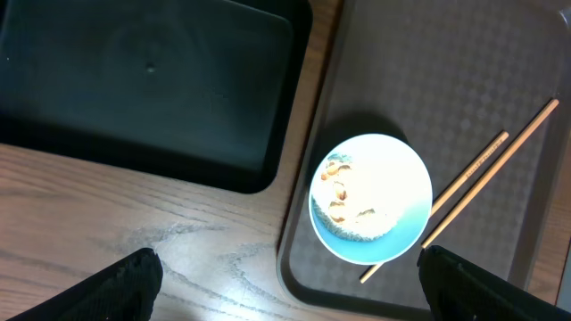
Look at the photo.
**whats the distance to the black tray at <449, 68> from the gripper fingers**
around 322 millimeters

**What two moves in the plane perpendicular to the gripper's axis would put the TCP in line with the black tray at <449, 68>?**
181 millimeters right, 24 millimeters up

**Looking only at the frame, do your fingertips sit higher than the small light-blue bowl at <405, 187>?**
no

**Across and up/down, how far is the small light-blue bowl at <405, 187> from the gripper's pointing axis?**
120 millimeters right, 81 millimeters down

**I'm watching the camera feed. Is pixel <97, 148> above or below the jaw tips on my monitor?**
above

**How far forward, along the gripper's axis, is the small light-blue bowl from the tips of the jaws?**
around 181 millimeters

